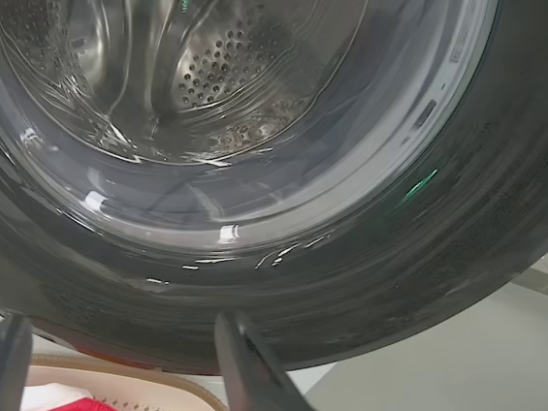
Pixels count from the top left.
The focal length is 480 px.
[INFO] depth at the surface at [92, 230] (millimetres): 338
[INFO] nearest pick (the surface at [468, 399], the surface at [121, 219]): surface at [121, 219]
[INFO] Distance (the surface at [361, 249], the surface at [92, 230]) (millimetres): 203
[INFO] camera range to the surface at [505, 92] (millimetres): 346
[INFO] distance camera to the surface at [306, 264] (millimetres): 389
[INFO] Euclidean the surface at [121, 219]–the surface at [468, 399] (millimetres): 889
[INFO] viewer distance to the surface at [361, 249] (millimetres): 389
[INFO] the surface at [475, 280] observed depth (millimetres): 370
